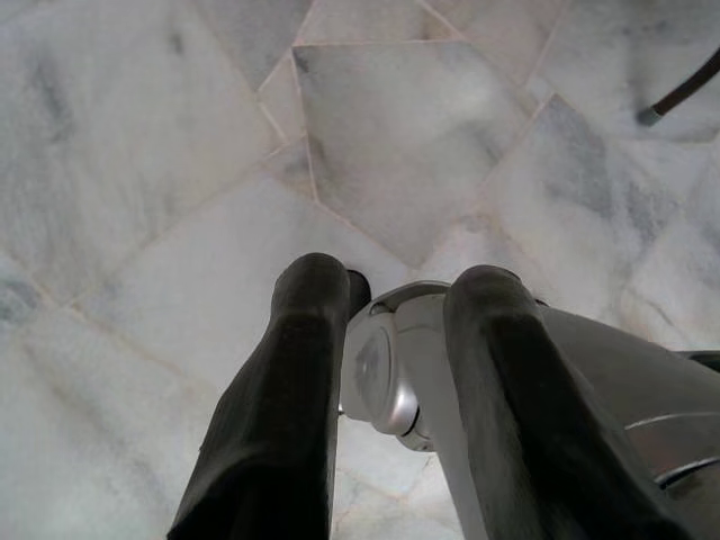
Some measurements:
[request] From where this photo was taken, how far away is the surface at <47, 43>? Tell me briefly.
[reply] The depth is 58.8 cm.
[request] Identify the one closer to the camera: the surface at <588, 268> or the surface at <91, 133>. Tell me briefly.
[reply] The surface at <91, 133>.
[request] How far into the scene is the surface at <480, 263>, counting from the camera? Tell me briefly.
[reply] Roughly 66.2 cm from the viewpoint.
[request] What's the distance to the surface at <47, 502> from the camera position? Tell me briefly.
[reply] Somewhere near 59.5 cm.
